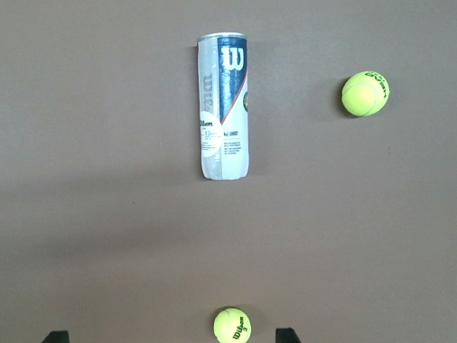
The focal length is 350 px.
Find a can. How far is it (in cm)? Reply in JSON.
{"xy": [223, 84], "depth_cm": 50.1}
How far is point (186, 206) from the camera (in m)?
0.620
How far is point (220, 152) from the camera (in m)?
0.525
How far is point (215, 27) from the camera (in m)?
0.549
